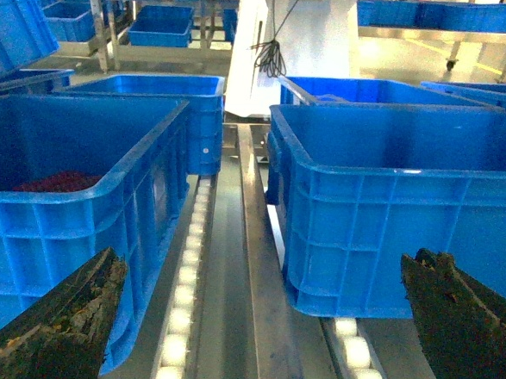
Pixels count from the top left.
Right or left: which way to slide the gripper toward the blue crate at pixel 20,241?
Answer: Left
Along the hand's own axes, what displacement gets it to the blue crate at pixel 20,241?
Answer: 155 mm to the left / 82 mm down / 107 mm forward
